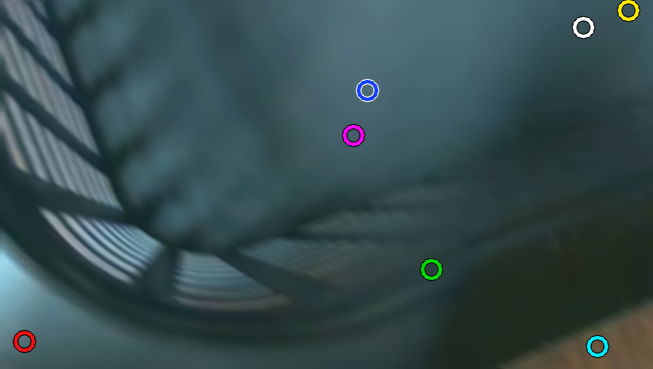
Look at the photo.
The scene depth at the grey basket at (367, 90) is 42 centimeters.
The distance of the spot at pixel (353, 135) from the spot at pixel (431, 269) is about 26 centimeters.
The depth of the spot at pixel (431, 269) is 17 centimeters.
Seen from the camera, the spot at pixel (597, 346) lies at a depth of 44 centimeters.
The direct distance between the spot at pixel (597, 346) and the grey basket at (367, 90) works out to 19 centimeters.
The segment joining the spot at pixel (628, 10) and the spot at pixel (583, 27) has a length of 3 centimeters.
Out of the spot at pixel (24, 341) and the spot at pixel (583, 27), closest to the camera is the spot at pixel (24, 341).
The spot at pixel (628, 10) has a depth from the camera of 46 centimeters.
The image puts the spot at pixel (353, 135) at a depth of 42 centimeters.
